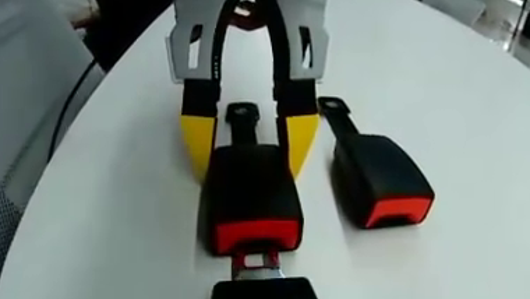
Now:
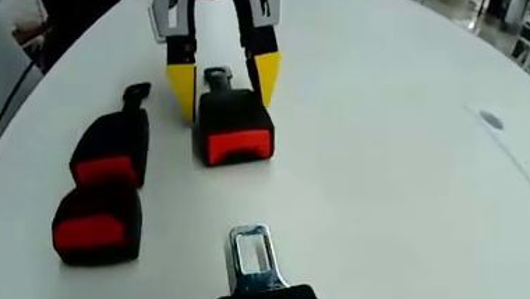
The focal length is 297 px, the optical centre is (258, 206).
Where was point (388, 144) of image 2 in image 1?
[497, 207]
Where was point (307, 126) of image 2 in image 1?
hidden
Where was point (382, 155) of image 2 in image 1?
[496, 220]
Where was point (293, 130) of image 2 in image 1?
hidden
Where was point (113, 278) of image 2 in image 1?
out of view
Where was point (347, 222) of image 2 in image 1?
[481, 294]
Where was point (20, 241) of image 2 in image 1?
out of view
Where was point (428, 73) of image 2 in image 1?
[507, 119]
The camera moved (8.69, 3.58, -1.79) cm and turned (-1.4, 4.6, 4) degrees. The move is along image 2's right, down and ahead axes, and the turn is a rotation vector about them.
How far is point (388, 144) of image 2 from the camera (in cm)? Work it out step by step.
In image 1: (497, 207)
Lens distortion: too large to triangulate
Depth ≈ 24.1 cm
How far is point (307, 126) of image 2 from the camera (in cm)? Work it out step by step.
In image 1: hidden, so can't triangulate
Depth ≈ 24.8 cm
